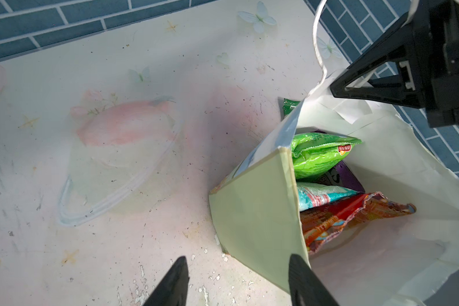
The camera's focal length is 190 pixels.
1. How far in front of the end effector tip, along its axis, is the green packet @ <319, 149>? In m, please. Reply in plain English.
The forward distance from the fingertips along the gripper's pointing direction to the green packet @ <319, 149> is 0.139 m.
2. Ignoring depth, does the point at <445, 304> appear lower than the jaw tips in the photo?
Yes.
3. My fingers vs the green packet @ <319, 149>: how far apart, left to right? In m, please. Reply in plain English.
To line the gripper up with the green packet @ <319, 149>, it needs to move 0.094 m to the right.
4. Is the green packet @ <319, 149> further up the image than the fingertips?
Yes.
